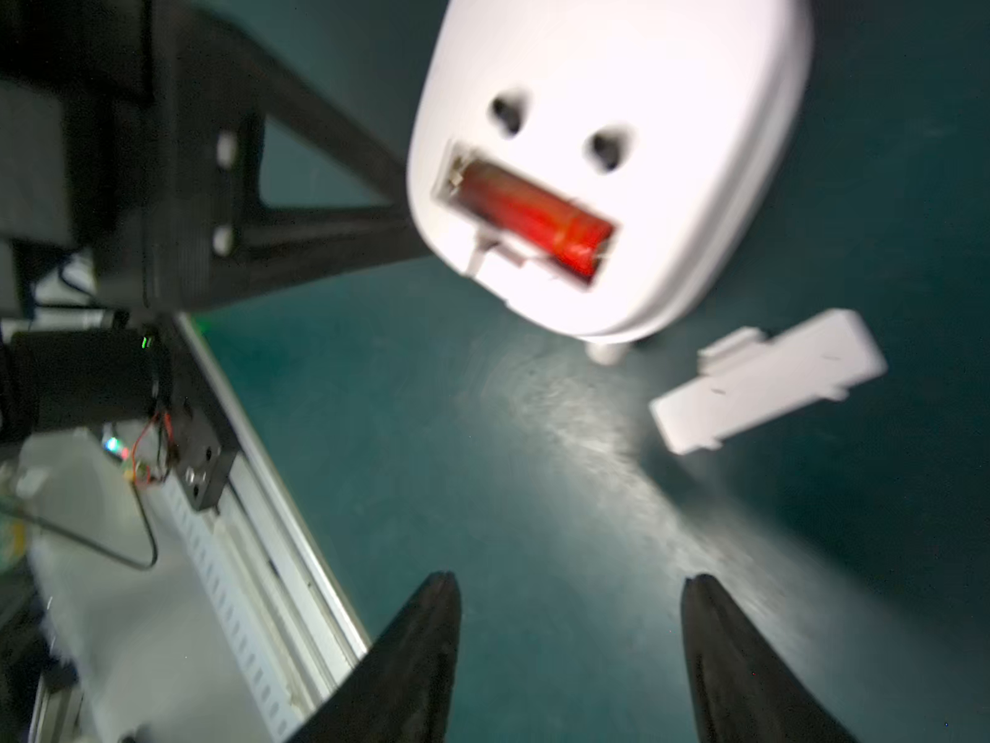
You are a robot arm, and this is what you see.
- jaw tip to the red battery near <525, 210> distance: 9 cm
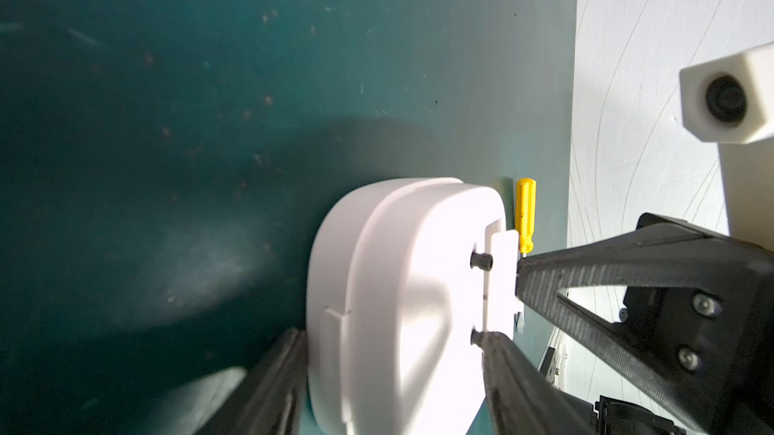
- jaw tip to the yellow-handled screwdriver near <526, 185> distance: 21 cm
